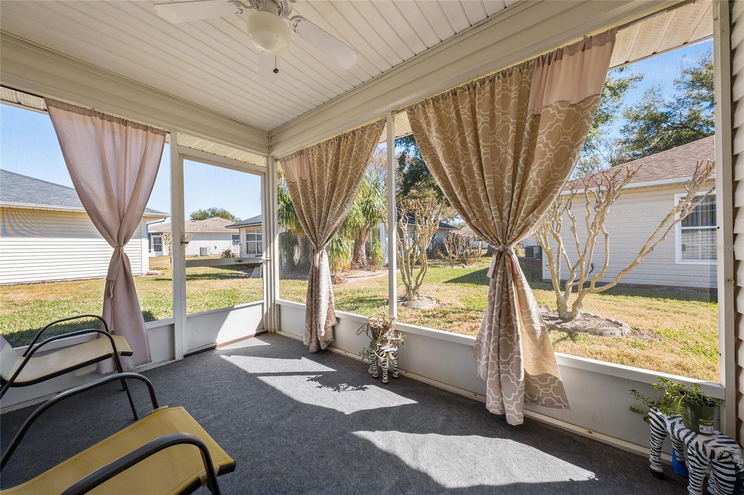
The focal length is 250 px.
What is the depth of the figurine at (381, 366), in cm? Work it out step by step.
Edge pixels: (385, 345), (385, 383)
Physical span ~ 31.2 cm
Span in the image = 383 - 345 = 38 px
Distance from the camera = focal length * physical span / span in the image = 250 * 31.2 / 38 = 205.3 cm
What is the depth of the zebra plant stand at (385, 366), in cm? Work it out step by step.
Edge pixels: (386, 344), (386, 383)
Physical span ~ 32.0 cm
Span in the image = 383 - 344 = 39 px
Distance from the camera = focal length * physical span / span in the image = 250 * 32.0 / 39 = 205.1 cm
